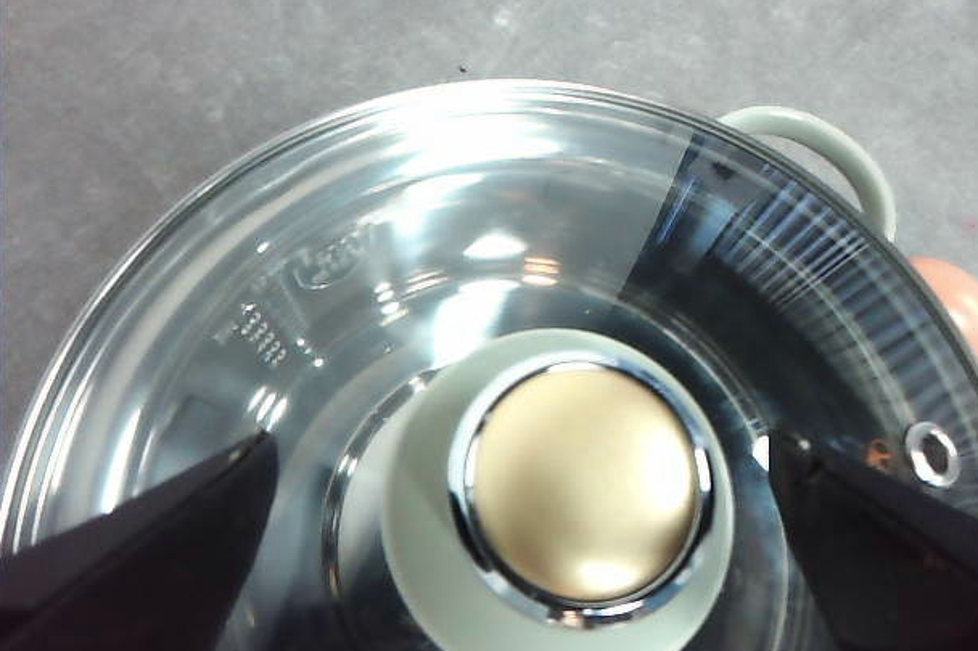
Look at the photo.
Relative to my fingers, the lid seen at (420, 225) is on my left.
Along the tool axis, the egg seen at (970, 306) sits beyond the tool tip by 19 cm.
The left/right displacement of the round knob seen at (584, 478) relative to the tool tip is 1 cm right.
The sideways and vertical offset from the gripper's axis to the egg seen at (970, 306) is 20 cm right and 4 cm down.
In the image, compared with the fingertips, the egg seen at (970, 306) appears higher.
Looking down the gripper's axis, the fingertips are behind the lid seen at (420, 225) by 11 cm.
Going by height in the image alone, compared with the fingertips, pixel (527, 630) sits lower.
